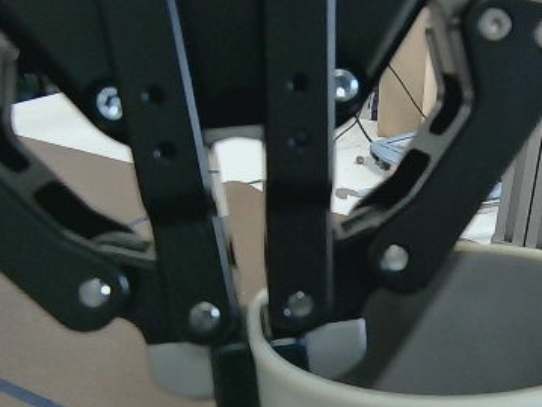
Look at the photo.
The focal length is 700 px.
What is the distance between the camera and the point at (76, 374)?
Approximately 53.4 centimeters.

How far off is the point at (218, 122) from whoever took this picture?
Approximately 12.7 centimeters.

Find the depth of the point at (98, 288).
Approximately 13.0 centimeters.

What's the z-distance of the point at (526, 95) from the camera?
Approximately 12.4 centimeters.

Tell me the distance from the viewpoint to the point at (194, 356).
Approximately 13.6 centimeters.

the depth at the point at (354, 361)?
Approximately 13.7 centimeters.

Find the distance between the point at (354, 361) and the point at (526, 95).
Approximately 6.1 centimeters.

